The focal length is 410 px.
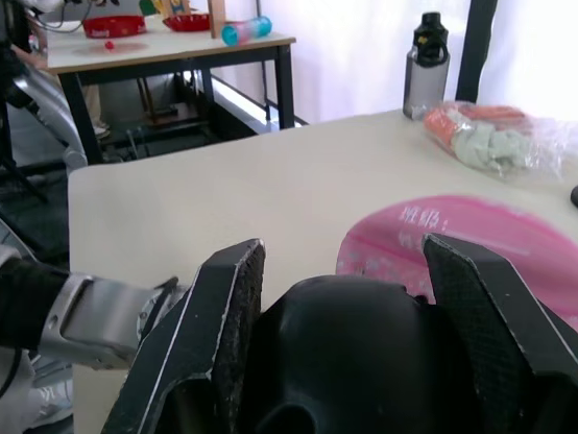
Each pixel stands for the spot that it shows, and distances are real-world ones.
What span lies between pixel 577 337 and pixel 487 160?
2.103ft

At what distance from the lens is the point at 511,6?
0.856m

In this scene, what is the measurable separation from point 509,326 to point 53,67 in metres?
1.457

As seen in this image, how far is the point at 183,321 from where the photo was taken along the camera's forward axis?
0.064 metres

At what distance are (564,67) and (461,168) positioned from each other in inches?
14.20

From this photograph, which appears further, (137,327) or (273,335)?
(137,327)

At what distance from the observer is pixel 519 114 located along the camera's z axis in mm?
690

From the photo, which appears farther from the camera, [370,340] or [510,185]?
[510,185]

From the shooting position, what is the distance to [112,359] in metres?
0.289

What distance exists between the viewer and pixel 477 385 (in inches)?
2.64

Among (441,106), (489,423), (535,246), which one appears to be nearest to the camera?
(489,423)

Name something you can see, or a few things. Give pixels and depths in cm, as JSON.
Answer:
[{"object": "black T-handle", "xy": [350, 386], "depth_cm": 6.3}]

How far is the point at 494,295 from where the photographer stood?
64mm

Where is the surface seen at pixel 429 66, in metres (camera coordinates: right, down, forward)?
(0.276, -0.297, 0.791)

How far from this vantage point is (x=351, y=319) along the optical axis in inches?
2.84

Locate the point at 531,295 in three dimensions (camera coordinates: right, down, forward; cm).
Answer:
(4.0, 1.3, 6.4)

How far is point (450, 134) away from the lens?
67.7 centimetres

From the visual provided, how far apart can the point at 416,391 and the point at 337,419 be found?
0.54 inches
